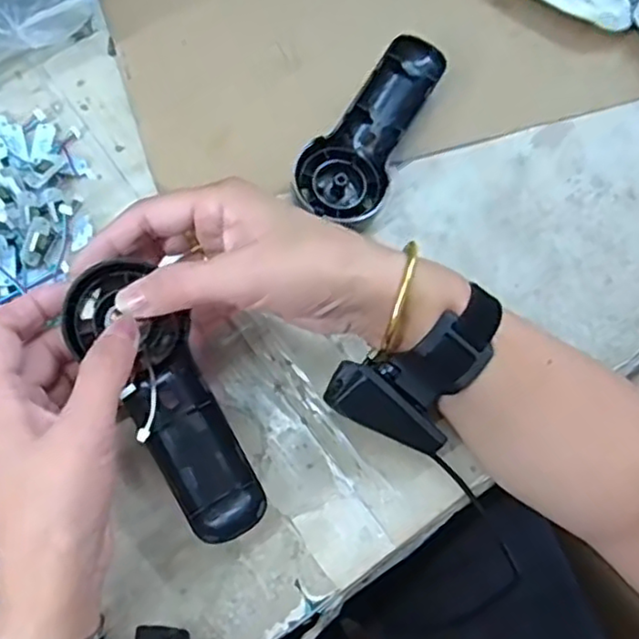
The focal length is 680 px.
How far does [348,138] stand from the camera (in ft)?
1.52

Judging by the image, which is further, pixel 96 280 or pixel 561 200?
pixel 561 200

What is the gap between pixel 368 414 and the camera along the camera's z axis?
1.204 feet

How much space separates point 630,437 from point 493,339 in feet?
0.30

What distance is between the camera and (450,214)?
459mm

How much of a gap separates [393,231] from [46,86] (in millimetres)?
260

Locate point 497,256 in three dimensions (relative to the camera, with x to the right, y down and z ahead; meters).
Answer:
(0.118, -0.040, 0.456)

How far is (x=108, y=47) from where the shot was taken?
49.8cm

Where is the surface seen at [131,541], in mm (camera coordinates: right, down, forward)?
(-108, 129, 383)

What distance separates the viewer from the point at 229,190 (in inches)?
13.53

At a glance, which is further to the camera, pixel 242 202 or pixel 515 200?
pixel 515 200

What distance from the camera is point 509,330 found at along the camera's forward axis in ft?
1.17

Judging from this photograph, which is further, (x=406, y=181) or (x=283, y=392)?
(x=406, y=181)

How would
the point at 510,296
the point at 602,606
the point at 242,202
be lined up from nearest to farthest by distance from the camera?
the point at 242,202 → the point at 510,296 → the point at 602,606

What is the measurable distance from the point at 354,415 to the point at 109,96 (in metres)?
0.29

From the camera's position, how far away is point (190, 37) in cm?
50.8

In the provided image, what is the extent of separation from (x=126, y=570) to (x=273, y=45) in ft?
1.24

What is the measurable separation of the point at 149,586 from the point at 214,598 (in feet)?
0.12

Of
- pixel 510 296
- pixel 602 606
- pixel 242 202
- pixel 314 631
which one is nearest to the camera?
pixel 242 202

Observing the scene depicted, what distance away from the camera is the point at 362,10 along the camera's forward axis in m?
0.53

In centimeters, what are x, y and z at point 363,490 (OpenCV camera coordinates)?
(2.6, 10.3, 39.8)

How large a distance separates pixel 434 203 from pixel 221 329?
16.5 cm

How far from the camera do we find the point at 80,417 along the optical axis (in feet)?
0.98
